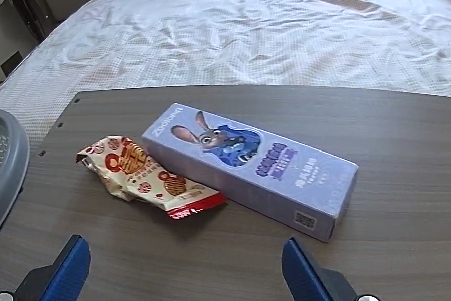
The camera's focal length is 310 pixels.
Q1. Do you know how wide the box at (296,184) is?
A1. Around 5.1 cm across.

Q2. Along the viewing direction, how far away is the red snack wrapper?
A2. About 24.1 cm from the camera.

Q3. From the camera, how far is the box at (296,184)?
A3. About 17.2 cm from the camera.

